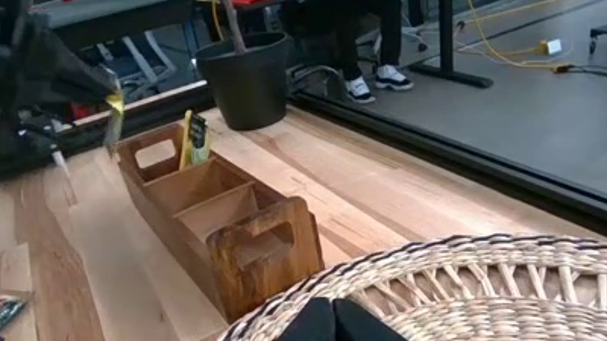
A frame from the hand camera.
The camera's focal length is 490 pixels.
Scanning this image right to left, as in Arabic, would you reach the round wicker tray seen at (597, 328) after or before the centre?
Before
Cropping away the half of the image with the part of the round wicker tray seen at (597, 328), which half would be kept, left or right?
Left
